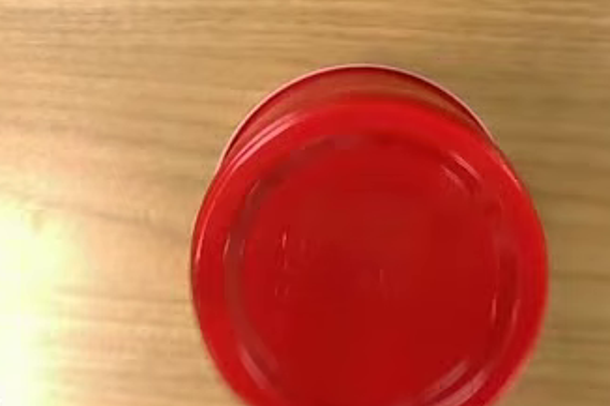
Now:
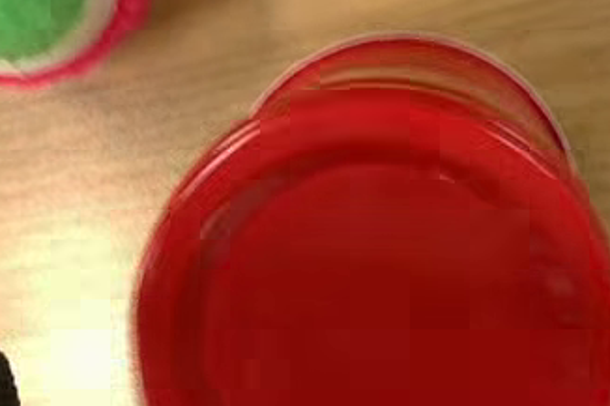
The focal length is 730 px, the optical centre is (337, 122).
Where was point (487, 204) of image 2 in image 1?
moved
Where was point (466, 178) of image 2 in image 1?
moved
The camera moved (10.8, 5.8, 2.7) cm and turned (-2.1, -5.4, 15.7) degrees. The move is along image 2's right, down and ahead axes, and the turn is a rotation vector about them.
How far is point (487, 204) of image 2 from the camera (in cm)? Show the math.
Same point in image 1: it moved, so can't triangulate
Depth: about 8.7 cm
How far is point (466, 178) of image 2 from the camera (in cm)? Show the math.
Same point in image 1: it moved, so can't triangulate
Depth: about 8.6 cm
